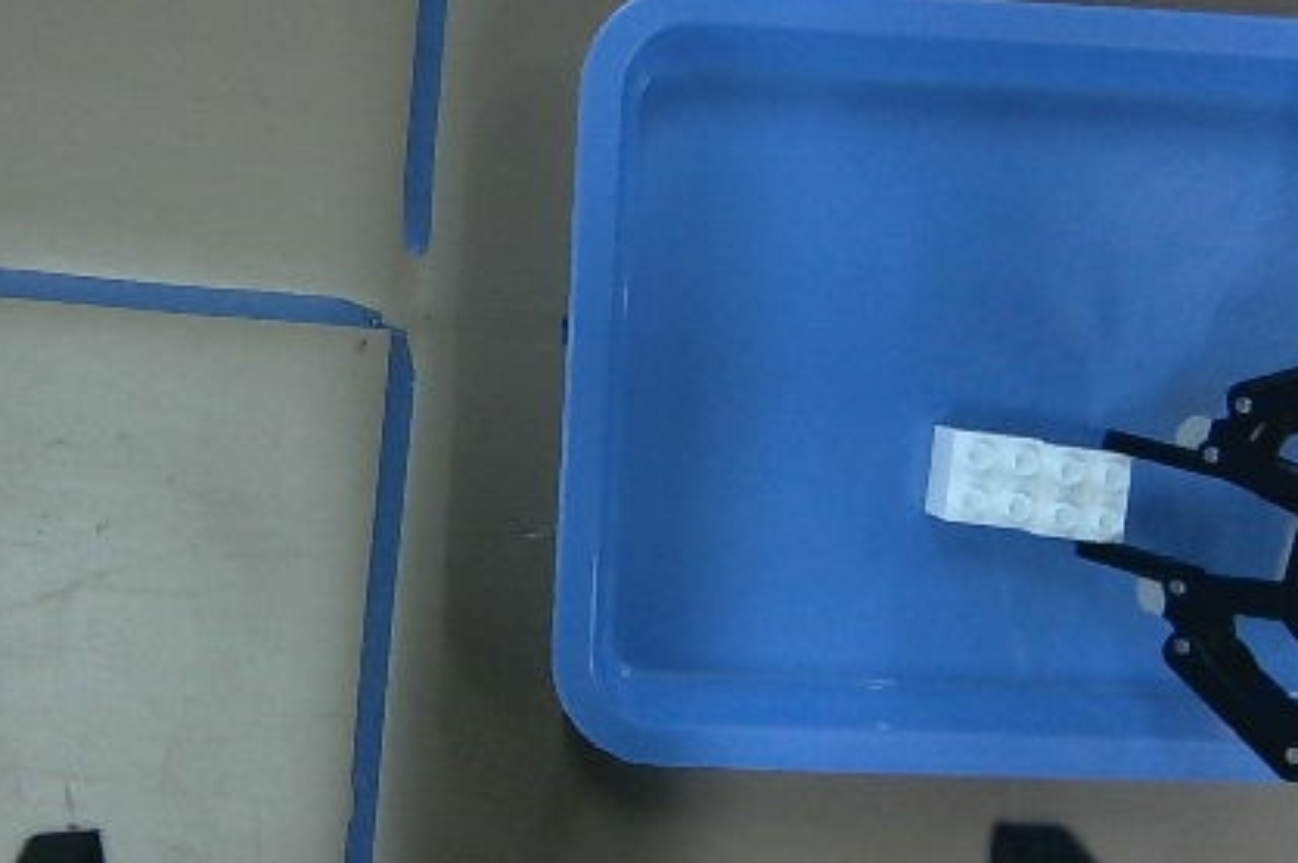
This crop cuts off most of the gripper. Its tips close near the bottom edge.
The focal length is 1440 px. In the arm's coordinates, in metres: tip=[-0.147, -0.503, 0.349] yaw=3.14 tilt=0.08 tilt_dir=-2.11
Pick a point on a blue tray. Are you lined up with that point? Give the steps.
Blue tray: at (874, 218)
Going straight down, the gripper lands at: (436, 453)
Gap right in the picture ≈ 0.159 m
Gap up in the picture ≈ 0.082 m
Picture right, in the arm's axes = (cos(yaw), sin(yaw)) = (cos(3.14), sin(3.14)) = (-1.000, 0.002)
Picture up, in the arm's axes = (-sin(yaw), cos(yaw)) = (-0.002, -1.000)
Move = gap right · picture right + gap up · picture up = 0.159 · (-1.000, 0.002) + 0.082 · (-0.002, -1.000) = (-0.159, -0.082) m
Target = tip + move = (-0.147, -0.503) + (-0.159, -0.082) = (-0.306, -0.585) m
Length of the move = √((-0.159)² + (-0.082)²) = 0.179 m
Lined up (within 0.02 m)? 0.179 ≥ 0.02, so no
